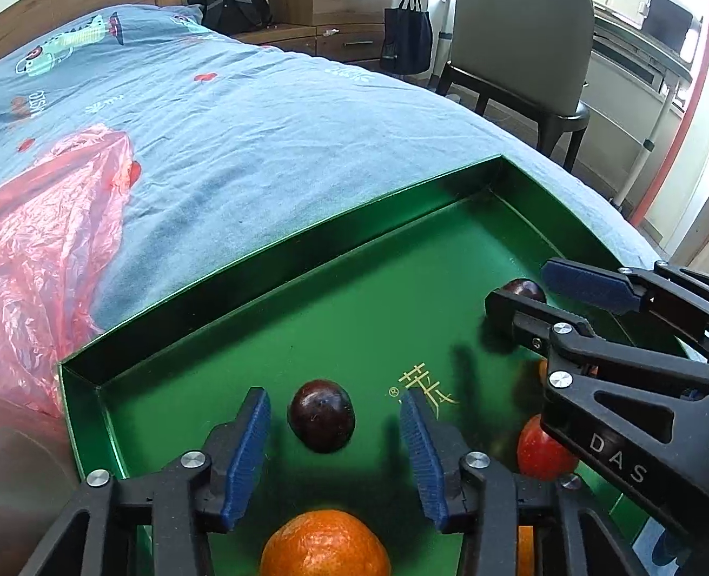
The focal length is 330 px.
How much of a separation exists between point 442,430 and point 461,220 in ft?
0.504

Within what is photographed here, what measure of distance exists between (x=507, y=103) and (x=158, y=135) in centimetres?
86.3

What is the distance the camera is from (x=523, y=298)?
131 mm

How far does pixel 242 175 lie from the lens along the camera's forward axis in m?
0.227

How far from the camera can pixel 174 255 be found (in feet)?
0.587

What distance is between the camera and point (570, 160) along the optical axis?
1009 millimetres

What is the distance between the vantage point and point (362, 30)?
1.232 m

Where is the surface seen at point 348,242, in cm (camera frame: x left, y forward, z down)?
(0.3, 17.9, -2.5)

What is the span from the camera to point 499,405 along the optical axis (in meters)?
0.140

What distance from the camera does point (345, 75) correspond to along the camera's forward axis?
40.1 centimetres

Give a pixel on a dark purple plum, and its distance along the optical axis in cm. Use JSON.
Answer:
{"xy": [322, 415], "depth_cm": 11.3}

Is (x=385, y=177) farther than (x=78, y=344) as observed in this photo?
Yes

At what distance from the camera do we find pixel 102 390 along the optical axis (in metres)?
0.127

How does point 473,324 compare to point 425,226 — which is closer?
point 473,324

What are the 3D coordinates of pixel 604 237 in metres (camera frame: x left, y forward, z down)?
(-0.200, 0.209, -0.044)

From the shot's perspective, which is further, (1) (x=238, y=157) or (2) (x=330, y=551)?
(1) (x=238, y=157)

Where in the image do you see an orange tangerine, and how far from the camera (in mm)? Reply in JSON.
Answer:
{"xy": [325, 573], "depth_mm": 69}

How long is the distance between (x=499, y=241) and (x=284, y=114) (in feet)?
0.775

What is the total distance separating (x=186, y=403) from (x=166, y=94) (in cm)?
46.4
